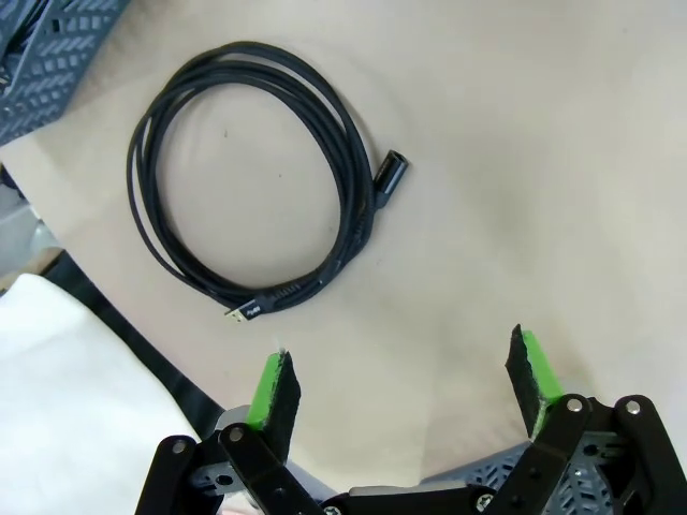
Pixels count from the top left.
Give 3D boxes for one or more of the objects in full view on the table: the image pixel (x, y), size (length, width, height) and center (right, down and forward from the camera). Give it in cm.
- coiled black cable: [279, 72]; [18.4, 16.4, 2.5]; [-7.2, -3.8, 23.5] cm

